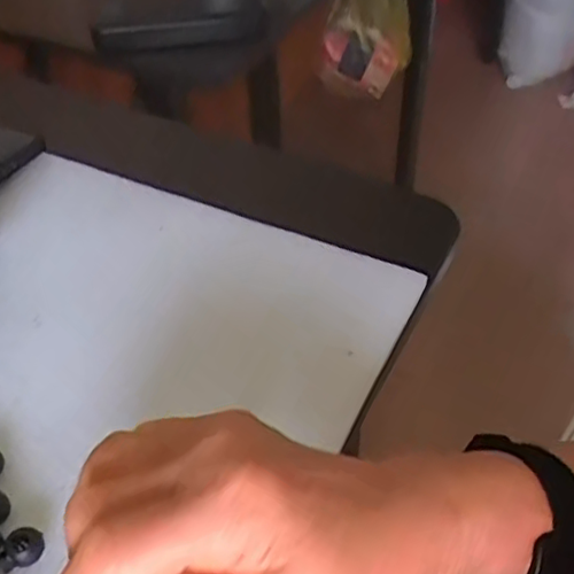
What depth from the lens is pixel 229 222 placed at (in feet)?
1.47

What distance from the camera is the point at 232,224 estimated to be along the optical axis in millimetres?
448

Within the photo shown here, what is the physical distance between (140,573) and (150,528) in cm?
1.3

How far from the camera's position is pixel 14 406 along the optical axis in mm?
354

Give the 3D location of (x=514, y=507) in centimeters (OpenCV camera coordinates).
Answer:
(8.6, 8.4, 26.8)

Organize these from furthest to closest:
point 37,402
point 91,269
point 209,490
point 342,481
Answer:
point 91,269 → point 37,402 → point 342,481 → point 209,490

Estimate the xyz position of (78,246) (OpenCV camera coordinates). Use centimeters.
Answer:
(-12.6, -2.5, 43.6)

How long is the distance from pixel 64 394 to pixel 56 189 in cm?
16.8

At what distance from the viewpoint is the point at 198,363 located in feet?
1.25

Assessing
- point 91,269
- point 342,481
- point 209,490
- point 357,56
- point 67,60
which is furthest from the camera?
point 357,56

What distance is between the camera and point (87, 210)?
0.46 metres

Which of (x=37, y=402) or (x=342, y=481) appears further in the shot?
(x=37, y=402)

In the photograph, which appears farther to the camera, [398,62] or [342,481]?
[398,62]

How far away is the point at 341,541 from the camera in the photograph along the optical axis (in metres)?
0.22

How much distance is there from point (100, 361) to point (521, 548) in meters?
0.22

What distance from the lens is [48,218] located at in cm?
45.5

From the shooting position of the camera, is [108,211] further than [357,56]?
No

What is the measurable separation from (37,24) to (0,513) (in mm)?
725

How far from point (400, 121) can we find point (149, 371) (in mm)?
1076

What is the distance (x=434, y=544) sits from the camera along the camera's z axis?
248mm

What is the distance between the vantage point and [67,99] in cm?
63.7

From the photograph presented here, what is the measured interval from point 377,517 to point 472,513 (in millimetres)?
45

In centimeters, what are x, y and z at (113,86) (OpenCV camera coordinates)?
(-15.5, -17.8, 64.4)
